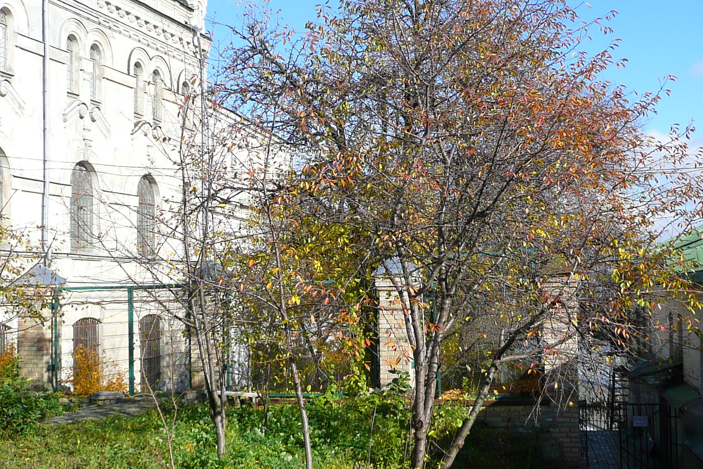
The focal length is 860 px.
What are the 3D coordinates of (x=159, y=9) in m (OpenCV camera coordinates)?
(-5.67, -6.66, 25.60)

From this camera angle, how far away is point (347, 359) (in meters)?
10.9

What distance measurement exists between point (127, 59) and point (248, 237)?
622 inches

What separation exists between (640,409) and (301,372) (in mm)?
10774

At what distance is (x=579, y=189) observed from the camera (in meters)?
9.90

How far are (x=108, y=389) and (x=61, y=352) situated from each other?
8.95 feet

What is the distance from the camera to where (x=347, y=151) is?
9822mm

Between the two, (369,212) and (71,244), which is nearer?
(369,212)

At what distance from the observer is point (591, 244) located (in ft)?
32.1

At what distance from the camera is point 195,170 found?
1110cm

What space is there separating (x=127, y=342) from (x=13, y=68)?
6.87 metres

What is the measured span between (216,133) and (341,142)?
4.97 feet

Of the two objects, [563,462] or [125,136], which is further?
[125,136]

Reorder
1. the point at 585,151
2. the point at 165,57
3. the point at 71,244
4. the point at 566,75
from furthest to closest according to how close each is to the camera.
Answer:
the point at 165,57
the point at 71,244
the point at 566,75
the point at 585,151

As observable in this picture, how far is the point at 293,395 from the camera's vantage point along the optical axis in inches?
515

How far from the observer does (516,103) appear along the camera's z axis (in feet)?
31.5

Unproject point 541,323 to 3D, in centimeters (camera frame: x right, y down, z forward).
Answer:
(221, 103, 984)

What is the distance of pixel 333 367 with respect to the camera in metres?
11.6

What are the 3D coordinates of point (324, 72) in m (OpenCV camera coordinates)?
(-0.34, -2.11, 11.19)

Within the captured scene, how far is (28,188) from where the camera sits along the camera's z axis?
20.4 m

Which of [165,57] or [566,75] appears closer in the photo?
[566,75]

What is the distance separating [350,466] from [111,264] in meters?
14.6

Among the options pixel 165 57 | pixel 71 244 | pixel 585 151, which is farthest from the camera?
pixel 165 57
